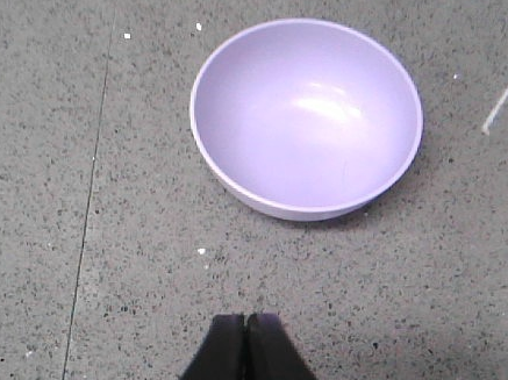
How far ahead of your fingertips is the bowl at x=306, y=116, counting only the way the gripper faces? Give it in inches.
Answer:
10.8 in
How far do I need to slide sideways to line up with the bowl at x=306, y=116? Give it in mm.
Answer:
right: 42 mm
